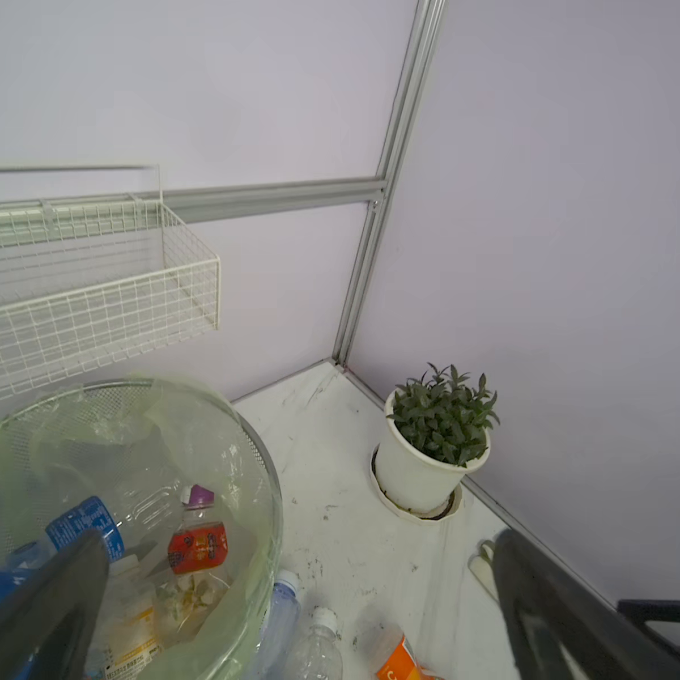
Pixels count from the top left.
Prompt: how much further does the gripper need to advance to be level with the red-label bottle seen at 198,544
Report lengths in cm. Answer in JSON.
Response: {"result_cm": 18.2}

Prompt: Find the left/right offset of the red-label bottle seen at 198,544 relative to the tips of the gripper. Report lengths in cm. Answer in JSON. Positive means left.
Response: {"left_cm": 9.7}

